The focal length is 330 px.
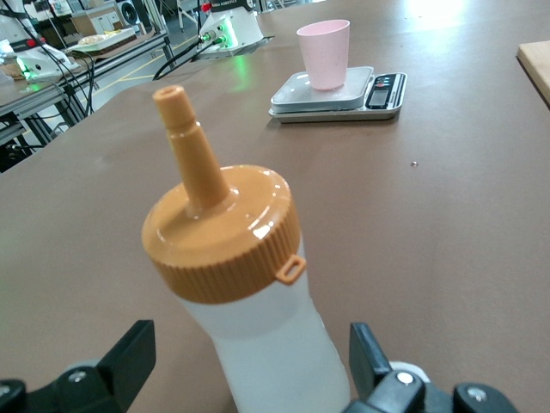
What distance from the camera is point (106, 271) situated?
342 millimetres

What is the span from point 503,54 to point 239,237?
27.40 inches

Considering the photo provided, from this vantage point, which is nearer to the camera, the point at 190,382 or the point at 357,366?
the point at 357,366

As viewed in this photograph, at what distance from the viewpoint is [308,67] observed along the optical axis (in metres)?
0.497

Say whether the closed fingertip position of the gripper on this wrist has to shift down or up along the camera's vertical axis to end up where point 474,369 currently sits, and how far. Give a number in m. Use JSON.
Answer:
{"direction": "down", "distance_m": 0.039}

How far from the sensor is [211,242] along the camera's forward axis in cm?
9.5

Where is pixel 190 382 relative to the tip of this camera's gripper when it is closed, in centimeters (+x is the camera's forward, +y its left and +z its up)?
(6.7, 5.0, -6.2)

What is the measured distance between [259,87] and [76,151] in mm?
383

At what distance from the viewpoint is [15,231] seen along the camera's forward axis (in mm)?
443

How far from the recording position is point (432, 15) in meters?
0.901

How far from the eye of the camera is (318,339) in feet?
0.495

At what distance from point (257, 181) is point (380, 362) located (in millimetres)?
76

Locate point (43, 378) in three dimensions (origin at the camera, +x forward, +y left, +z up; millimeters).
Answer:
(257, 182, -133)

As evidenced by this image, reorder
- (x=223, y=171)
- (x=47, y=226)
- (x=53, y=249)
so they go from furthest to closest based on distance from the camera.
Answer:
(x=47, y=226) > (x=53, y=249) > (x=223, y=171)

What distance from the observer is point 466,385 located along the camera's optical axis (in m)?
0.100

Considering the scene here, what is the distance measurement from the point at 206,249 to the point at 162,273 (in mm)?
20

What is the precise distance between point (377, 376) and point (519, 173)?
1.036 feet

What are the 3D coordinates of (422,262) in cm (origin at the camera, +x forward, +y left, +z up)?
(27.0, -11.8, -4.5)

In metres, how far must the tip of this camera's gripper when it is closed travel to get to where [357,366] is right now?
0.053

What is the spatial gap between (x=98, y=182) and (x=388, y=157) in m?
0.423

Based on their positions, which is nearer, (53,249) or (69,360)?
(69,360)

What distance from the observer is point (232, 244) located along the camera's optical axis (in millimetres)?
94

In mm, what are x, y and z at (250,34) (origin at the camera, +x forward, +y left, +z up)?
(1025, 83, 536)

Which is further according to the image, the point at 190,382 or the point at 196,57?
the point at 196,57

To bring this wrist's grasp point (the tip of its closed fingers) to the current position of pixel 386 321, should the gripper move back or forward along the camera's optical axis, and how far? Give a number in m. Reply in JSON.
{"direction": "forward", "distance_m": 0.073}

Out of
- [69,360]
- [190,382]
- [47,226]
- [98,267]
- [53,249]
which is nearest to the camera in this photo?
[190,382]

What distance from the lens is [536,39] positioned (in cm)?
60.7
